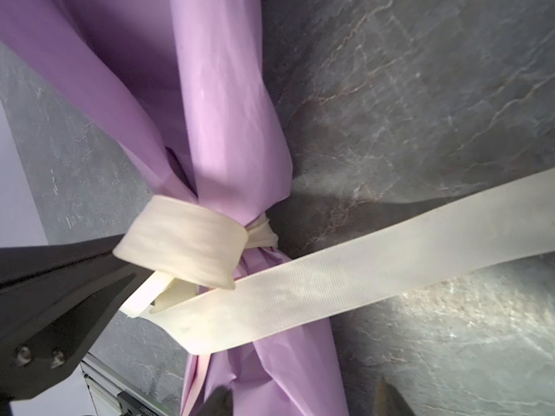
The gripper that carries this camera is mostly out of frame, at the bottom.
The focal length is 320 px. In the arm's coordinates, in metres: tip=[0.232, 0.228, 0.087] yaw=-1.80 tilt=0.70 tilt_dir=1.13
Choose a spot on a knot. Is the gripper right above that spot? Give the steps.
Knot: pixel (183, 239)
Spot straight below the gripper: (401, 292)
Offset right in the image ~ -0.058 m
Offset up in the image ~ 0.034 m
Image right, in the arm's axes = (cos(yaw), sin(yaw)) = (cos(-1.80), sin(-1.80)) = (-0.227, -0.974)
Image up, in the arm's axes = (-sin(yaw), cos(yaw)) = (0.974, -0.227)
Move = offset right * image right + offset up * image up = -0.058 * (-0.227, -0.974) + 0.034 * (0.974, -0.227) = (0.046, 0.049) m
Target = tip + move = (0.232, 0.228) + (0.046, 0.049) = (0.278, 0.277) m
Length of the move = sqrt(0.046**2 + 0.049**2) = 0.067 m
Lined up (within 0.02 m)? 0.067 >= 0.02, so no
